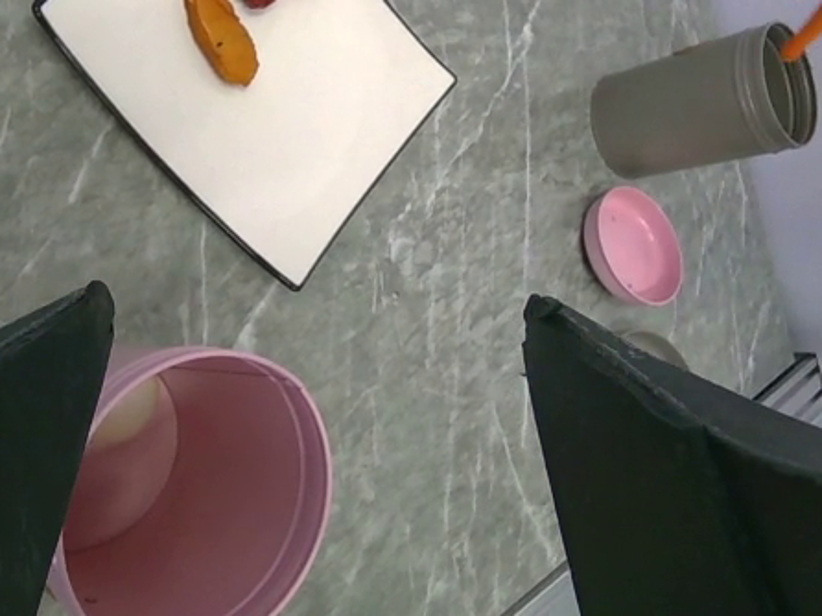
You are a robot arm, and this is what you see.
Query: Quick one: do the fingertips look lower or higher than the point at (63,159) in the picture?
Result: lower
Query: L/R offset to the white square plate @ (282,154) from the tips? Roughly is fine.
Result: left by 4 cm
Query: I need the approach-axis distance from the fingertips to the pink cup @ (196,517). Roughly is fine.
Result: 3 cm
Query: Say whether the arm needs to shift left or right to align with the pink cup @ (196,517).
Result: left
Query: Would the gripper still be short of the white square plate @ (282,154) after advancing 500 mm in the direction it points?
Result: no
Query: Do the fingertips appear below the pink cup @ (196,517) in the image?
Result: no
